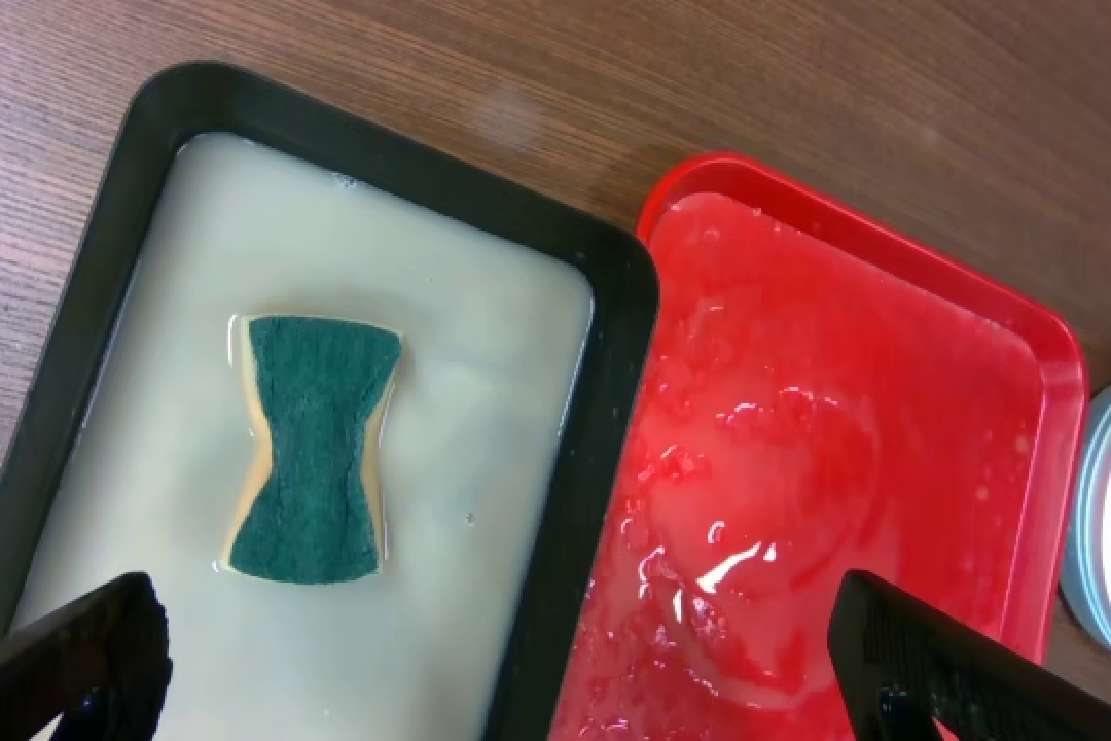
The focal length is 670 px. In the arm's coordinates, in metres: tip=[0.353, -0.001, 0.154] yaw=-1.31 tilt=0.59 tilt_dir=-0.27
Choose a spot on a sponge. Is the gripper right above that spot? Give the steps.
Sponge: pixel (317, 363)
Spot straight below the gripper: (364, 487)
Offset right in the picture ≈ -0.017 m
Offset up in the picture ≈ 0.042 m
Picture right, in the arm's axes = (cos(yaw), sin(yaw)) = (cos(-1.31), sin(-1.31)) = (0.258, -0.966)
Picture up, in the arm's axes = (-sin(yaw), cos(yaw)) = (0.966, 0.258)
Move = offset right · picture right + offset up · picture up = -0.017 · (0.258, -0.966) + 0.042 · (0.966, 0.258) = (0.036, 0.027) m
Target = tip + move = (0.353, -0.001) + (0.036, 0.027) = (0.389, 0.026) m
Length of the move = √(0.036² + 0.027²) = 0.045 m
Lined up (within 0.02 m)? 0.045 ≥ 0.02, so no
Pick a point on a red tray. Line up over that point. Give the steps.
Red tray: pixel (856, 429)
Spot straight below the gripper: (364, 487)
Offset right in the picture ≈ 0.247 m
Offset up in the picture ≈ 0.017 m
Picture right, in the arm's axes = (cos(yaw), sin(yaw)) = (cos(-1.31), sin(-1.31)) = (0.258, -0.966)
Picture up, in the arm's axes = (-sin(yaw), cos(yaw)) = (0.966, 0.258)
Move = offset right · picture right + offset up · picture up = 0.247 · (0.258, -0.966) + 0.017 · (0.966, 0.258) = (0.080, -0.234) m
Target = tip + move = (0.353, -0.001) + (0.080, -0.234) = (0.433, -0.235) m
Length of the move = √(0.080² + (-0.234)²) = 0.247 m
Already lined up (within 0.02 m)? 0.247 ≥ 0.02, so no
